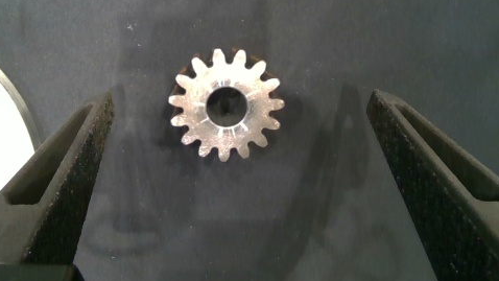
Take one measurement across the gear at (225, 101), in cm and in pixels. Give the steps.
Physical size ~ 3.7 cm
Edge pixels: (215, 49), (234, 149)
Apparent size = sqrt((234 - 215)**2 + (149 - 49)**2) = 102 px
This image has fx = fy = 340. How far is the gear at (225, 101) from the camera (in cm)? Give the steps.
Distance = focal length * physical size / apparent size = 340 * 3.7 / 102 = 12.3 cm
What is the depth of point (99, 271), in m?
0.169
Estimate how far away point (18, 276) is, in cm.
6.1
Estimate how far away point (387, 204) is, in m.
0.162
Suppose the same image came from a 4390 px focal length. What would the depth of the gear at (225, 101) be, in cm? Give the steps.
Distance = focal length * physical size / apparent size = 4390 * 3.7 / 102 = 159.2 cm
